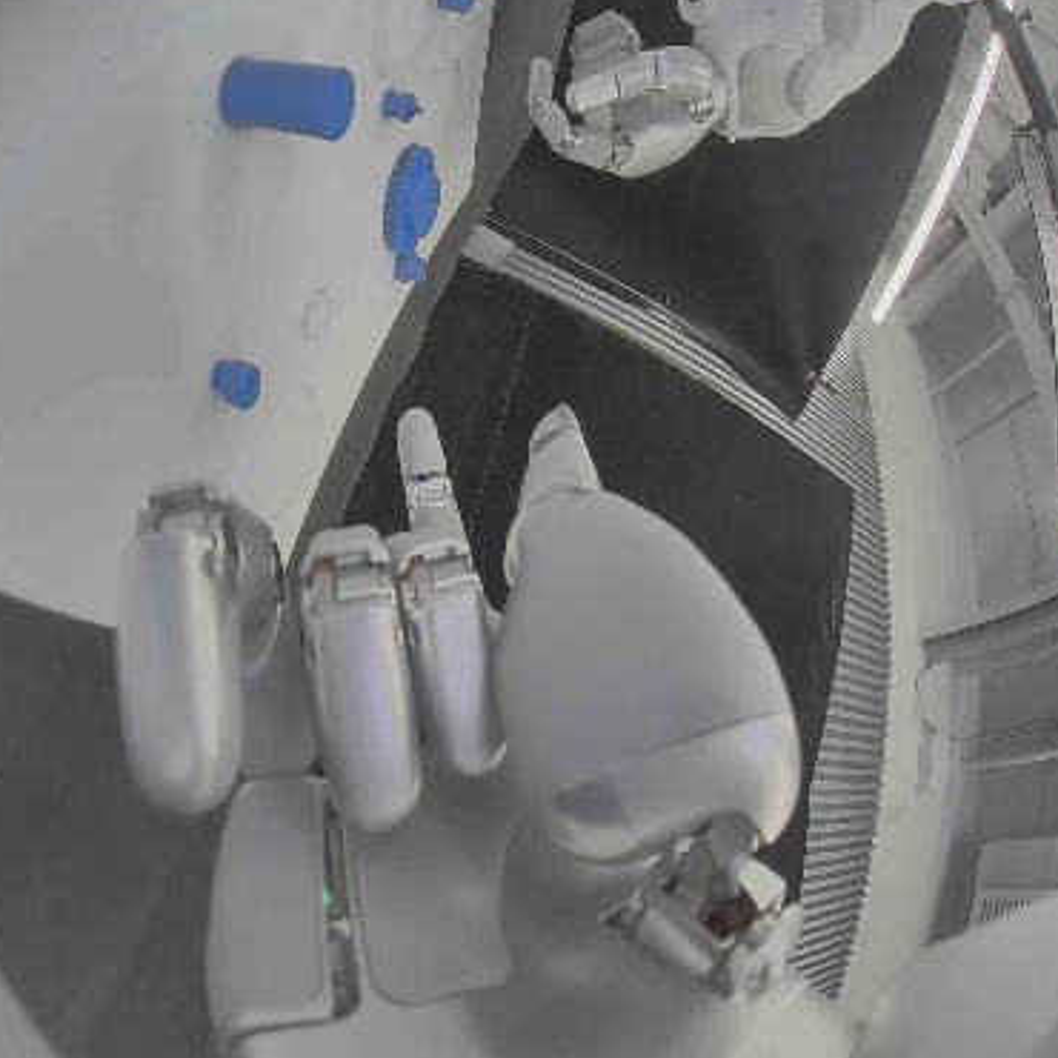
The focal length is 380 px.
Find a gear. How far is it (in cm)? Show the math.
Pixel: (410, 201)
Edges: (411, 147), (411, 281)
Apparent size = 281 - 147 = 134 px
Physical size ≈ 7.7 cm
Distance from the camera = focal length * physical size / apparent size = 380 * 7.7 / 134 = 21.8 cm
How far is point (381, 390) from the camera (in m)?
0.33
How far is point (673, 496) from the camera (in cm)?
90.2
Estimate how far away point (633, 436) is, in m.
0.92
